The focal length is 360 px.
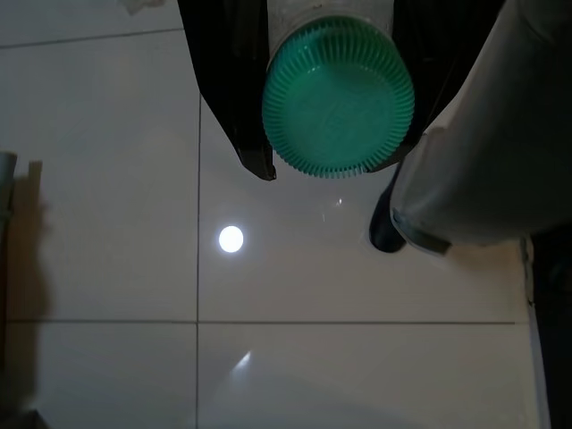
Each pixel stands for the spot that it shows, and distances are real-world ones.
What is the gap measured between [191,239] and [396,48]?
55.4cm

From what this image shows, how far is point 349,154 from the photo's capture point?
0.250 ft

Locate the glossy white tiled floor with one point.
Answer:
[107,267]

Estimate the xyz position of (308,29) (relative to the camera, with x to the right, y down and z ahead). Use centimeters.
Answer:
(0.4, -3.5, 6.4)

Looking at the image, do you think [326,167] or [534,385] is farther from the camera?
[534,385]

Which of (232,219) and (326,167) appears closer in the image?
(326,167)

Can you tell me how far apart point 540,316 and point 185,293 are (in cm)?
55.3

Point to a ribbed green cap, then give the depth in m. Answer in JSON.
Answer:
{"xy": [338, 96], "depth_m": 0.068}

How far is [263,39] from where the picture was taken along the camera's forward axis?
0.067 meters

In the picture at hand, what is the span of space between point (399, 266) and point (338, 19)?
530 mm

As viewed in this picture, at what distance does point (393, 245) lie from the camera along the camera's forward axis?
0.523 metres

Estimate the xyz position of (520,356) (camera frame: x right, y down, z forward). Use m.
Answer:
(0.356, 0.206, 0.532)

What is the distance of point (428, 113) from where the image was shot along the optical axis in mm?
78

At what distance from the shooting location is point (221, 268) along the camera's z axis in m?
0.575

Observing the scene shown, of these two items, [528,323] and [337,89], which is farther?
[528,323]

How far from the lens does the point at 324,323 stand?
55.3 centimetres

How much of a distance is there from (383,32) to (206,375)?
587 millimetres

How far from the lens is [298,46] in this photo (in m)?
0.064

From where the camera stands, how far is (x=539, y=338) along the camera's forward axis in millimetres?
530
